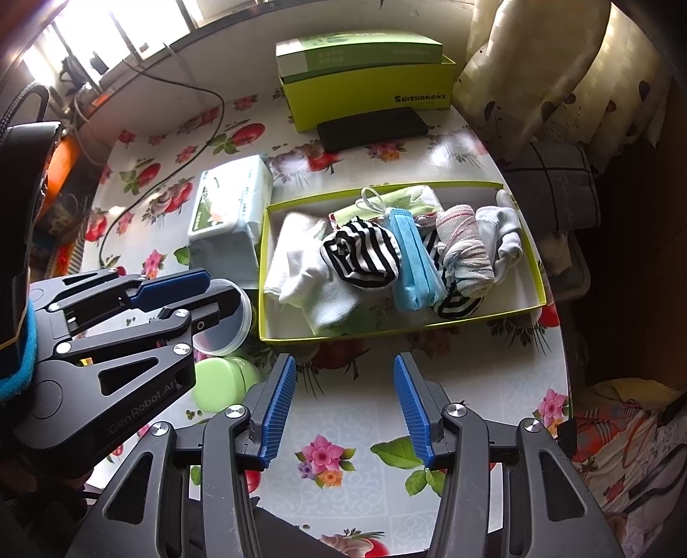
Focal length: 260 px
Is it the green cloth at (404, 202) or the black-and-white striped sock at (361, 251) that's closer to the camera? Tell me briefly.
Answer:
Pretty sure it's the black-and-white striped sock.
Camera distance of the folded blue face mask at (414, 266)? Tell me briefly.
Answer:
198 millimetres, roughly.
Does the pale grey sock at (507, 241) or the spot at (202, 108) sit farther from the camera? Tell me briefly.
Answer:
That's the spot at (202, 108).
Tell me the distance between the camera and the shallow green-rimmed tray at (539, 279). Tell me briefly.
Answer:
Around 213 millimetres.
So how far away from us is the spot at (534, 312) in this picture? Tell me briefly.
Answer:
Looks like 234 millimetres.
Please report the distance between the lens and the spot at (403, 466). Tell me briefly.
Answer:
Estimated at 207 millimetres.
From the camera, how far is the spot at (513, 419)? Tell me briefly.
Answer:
203 millimetres, roughly.
